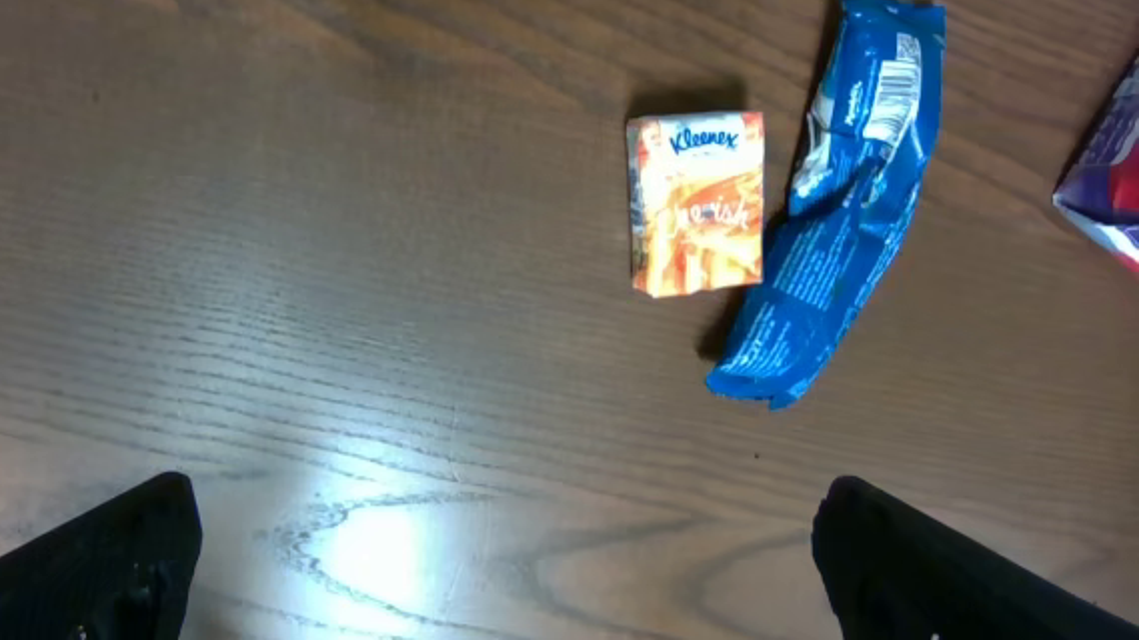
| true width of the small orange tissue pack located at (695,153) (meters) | 0.055 |
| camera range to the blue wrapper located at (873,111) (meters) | 0.273 |
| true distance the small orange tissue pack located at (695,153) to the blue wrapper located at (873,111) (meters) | 0.083 |
